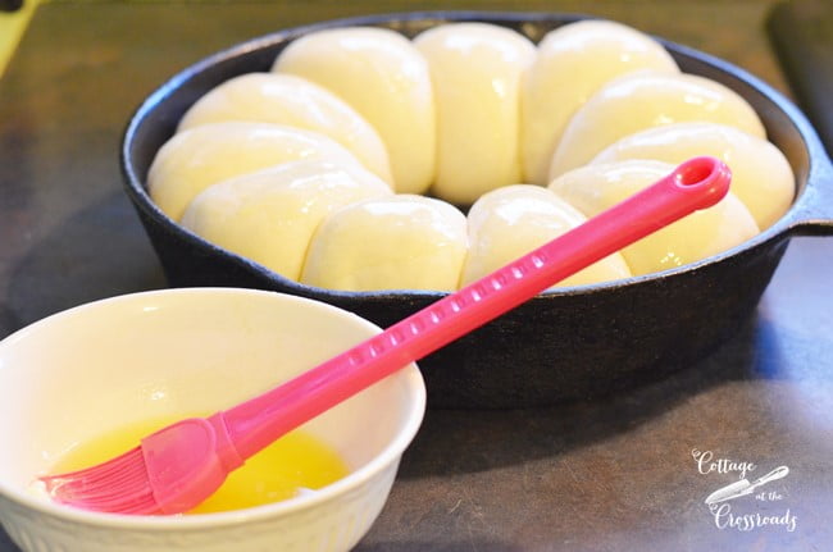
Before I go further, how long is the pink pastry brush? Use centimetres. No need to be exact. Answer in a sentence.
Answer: The overall length of the pink pastry brush works out to 19 centimeters.
